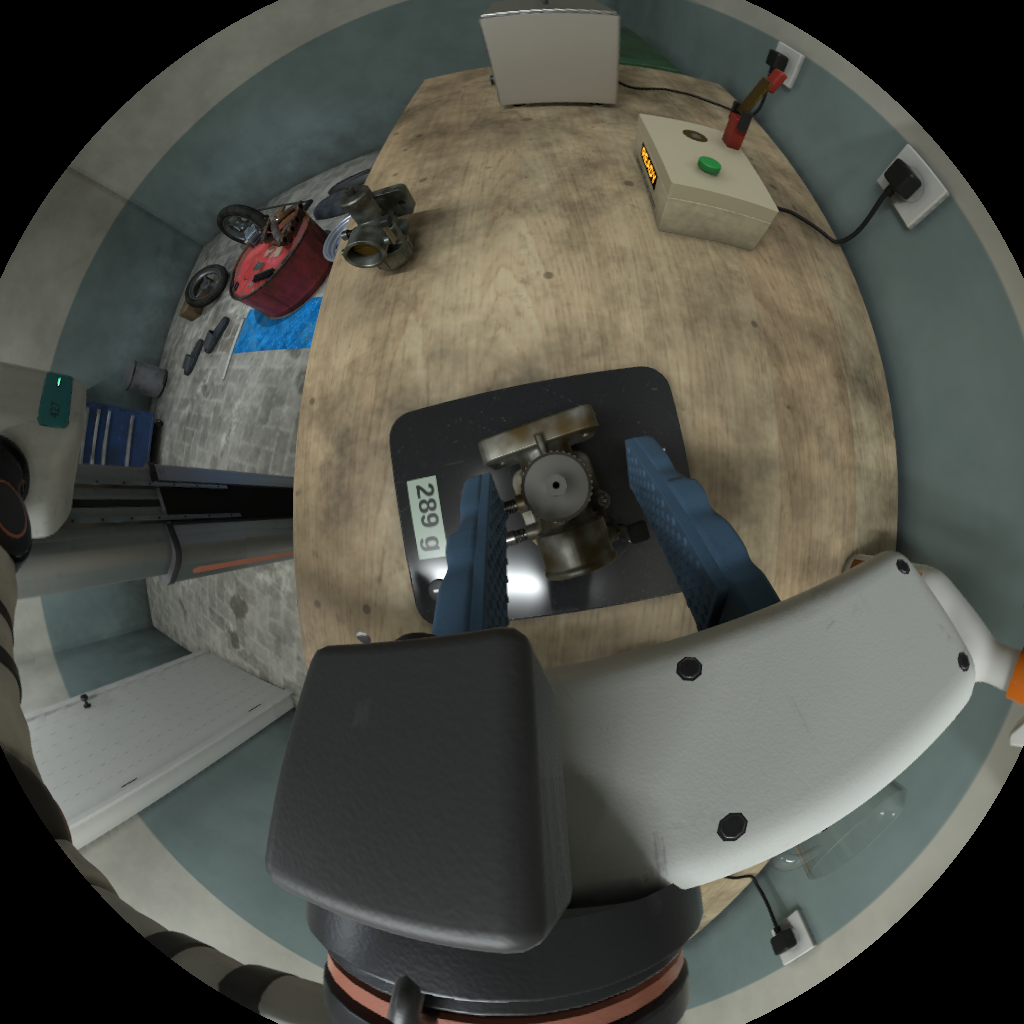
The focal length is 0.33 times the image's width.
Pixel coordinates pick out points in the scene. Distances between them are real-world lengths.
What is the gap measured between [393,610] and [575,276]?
1.092 ft

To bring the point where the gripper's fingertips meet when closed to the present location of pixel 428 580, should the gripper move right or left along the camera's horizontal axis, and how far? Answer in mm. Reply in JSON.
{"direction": "left", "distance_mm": 59}

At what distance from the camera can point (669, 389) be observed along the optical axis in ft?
0.735

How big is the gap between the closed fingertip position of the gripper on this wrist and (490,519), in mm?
28

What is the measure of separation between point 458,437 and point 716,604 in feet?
0.692

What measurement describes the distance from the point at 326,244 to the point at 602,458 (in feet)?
6.052

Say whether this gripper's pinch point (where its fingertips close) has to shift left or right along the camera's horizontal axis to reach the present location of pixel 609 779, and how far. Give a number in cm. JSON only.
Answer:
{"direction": "right", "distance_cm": 1.8}

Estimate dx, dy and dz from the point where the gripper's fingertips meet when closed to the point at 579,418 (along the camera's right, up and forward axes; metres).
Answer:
(0.038, 0.038, 0.024)

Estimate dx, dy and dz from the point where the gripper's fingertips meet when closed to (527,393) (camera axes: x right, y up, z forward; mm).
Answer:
(16, 78, 98)

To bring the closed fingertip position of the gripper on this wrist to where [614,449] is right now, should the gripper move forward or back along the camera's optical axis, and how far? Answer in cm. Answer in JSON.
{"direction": "forward", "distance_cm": 9.0}

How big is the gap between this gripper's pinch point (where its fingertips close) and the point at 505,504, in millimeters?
47

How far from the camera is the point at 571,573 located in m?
0.161

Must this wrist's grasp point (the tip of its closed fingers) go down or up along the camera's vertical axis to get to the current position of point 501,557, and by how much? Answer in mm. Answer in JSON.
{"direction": "down", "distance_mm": 22}

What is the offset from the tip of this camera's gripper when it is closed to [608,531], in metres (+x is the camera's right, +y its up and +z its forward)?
(0.055, -0.018, 0.037)

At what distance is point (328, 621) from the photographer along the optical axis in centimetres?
28.3

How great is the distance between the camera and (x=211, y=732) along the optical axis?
825 millimetres

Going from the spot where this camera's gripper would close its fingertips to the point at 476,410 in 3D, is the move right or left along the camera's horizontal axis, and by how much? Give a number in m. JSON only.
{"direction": "left", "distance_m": 0.021}

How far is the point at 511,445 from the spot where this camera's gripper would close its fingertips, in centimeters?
3.9

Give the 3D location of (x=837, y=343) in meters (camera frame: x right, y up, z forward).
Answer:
(0.340, 0.176, 0.204)

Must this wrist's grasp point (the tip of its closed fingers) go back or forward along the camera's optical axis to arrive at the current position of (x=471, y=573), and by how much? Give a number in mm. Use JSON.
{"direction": "back", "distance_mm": 48}
